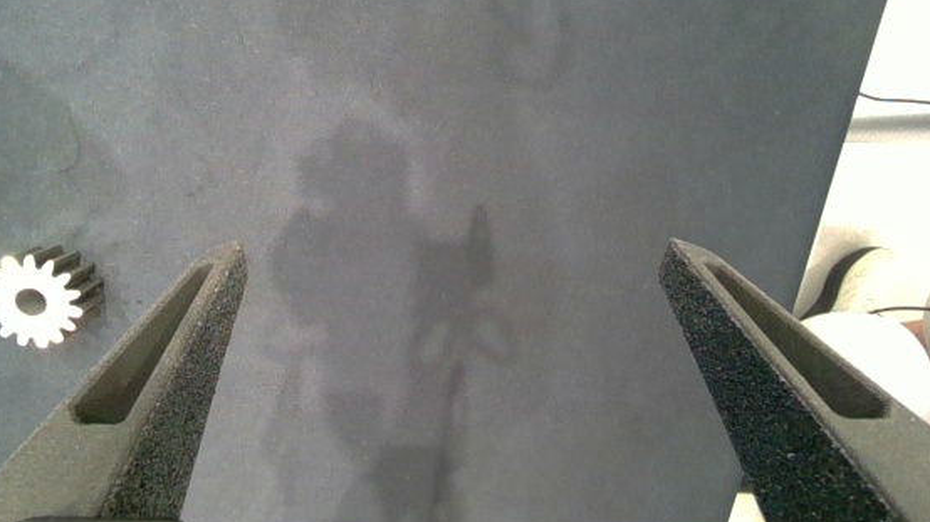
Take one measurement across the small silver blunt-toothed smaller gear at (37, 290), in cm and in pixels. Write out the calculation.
Actual size ≈ 4.8 cm
Opposite edges: (12, 255), (69, 332)
Apparent size = √((69 − 12)² + (332 − 255)²) = 96 px
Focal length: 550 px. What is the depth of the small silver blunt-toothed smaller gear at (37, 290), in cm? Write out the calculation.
Distance = focal length × actual size / apparent size = 550 × 4.8 / 96 = 27.5 cm
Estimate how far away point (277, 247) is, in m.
0.323
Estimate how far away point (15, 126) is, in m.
0.292
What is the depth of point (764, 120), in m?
0.334
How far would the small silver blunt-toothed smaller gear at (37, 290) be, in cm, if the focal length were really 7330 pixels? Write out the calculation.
Distance = focal length × actual size / apparent size = 7330 × 4.8 / 96 = 366.5 cm
